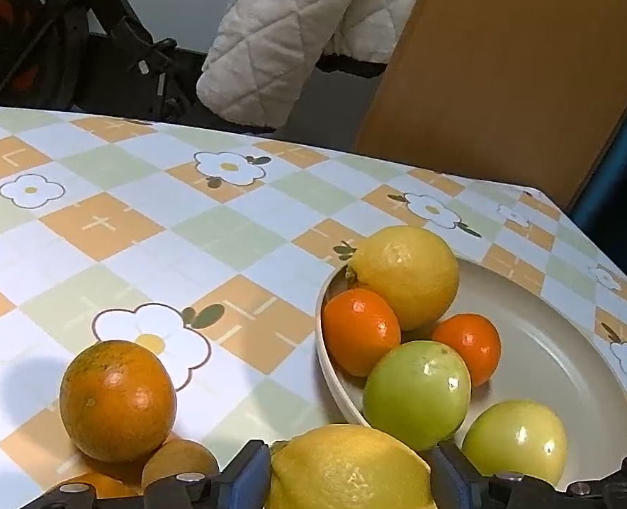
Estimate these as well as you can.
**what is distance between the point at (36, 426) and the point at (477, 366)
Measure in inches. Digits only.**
7.9

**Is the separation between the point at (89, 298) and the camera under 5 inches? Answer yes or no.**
no

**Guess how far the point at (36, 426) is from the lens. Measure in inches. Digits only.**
6.9

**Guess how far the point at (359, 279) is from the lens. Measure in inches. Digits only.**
10.3

